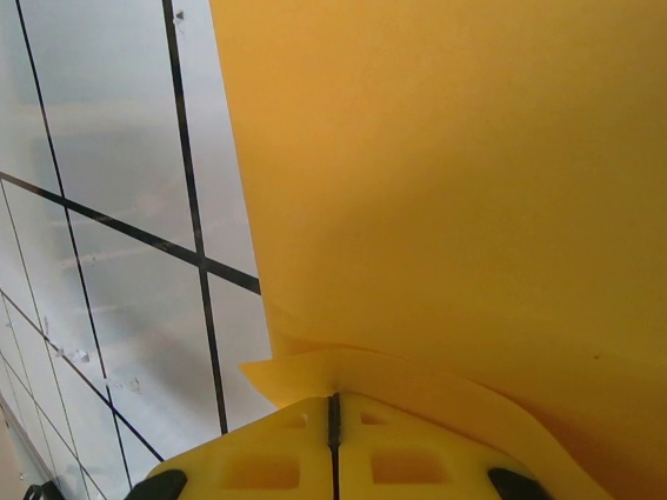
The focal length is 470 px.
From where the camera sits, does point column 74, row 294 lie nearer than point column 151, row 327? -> nope
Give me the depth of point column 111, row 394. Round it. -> 8 in
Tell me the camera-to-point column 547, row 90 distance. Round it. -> 2 in
